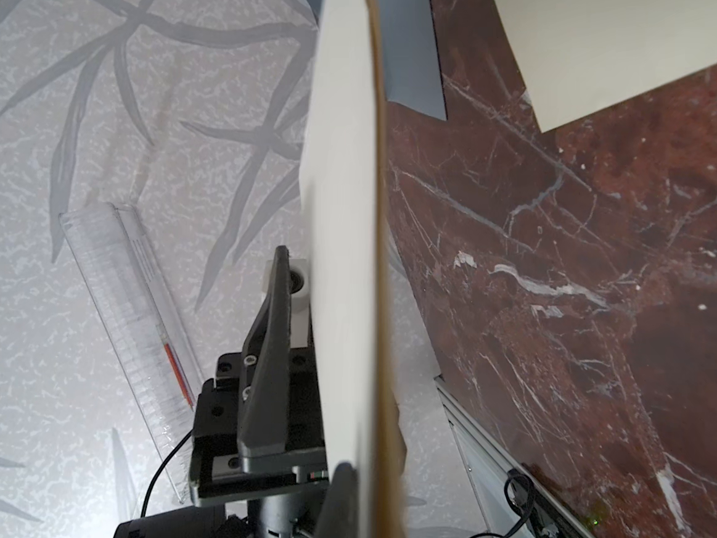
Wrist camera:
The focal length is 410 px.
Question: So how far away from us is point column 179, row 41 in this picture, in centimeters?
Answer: ~55.9 centimeters

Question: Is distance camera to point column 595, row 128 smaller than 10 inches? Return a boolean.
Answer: True

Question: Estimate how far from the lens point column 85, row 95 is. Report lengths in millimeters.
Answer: ~544 millimeters

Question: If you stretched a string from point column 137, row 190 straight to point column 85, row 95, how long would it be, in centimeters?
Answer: ~13.3 centimeters

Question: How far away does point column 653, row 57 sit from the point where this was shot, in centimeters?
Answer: ~15.2 centimeters

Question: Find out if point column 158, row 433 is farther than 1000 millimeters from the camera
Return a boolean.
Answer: False

